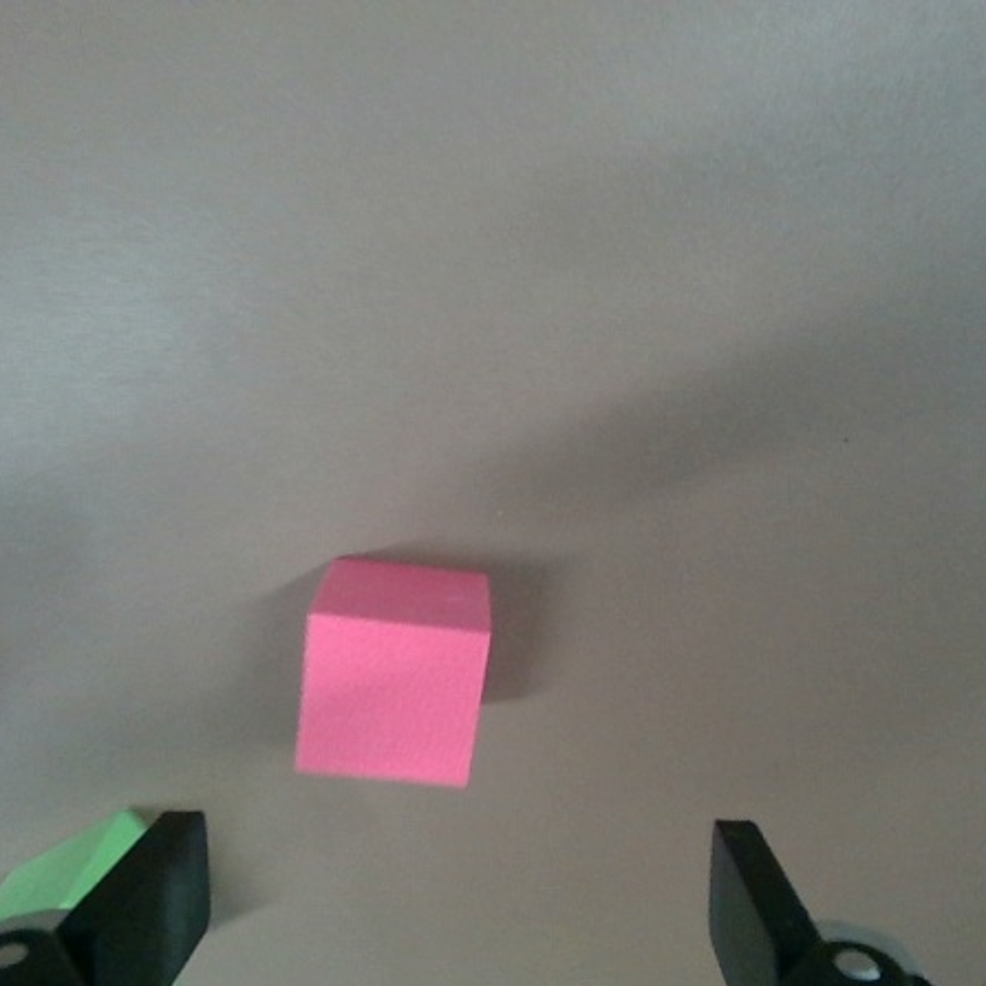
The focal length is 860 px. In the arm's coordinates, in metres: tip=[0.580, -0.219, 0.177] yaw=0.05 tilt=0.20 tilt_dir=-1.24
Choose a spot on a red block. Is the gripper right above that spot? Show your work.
Red block: at (393, 669)
Spot straight below the gripper: (460, 609)
Gap right in the image ≈ -0.023 m
Gap up in the image ≈ -0.016 m
Image right, in the arm's axes = (cos(yaw), sin(yaw)) = (cos(0.05), sin(0.05)) = (0.999, 0.050)
Image up, in the arm's axes = (-sin(yaw), cos(yaw)) = (-0.050, 0.999)
Move = gap right × image right + gap up × image up = -0.023 × (0.999, 0.050) + (-0.016) × (-0.050, 0.999) = (-0.022, -0.017) m
Goal = tip + move = (0.580, -0.219) + (-0.022, -0.017) = (0.558, -0.236) m
Distance to move = √((-0.022)² + (-0.017)²) = 0.028 m
Lined up (within 0.02 m)? 0.028 ≥ 0.02, so no
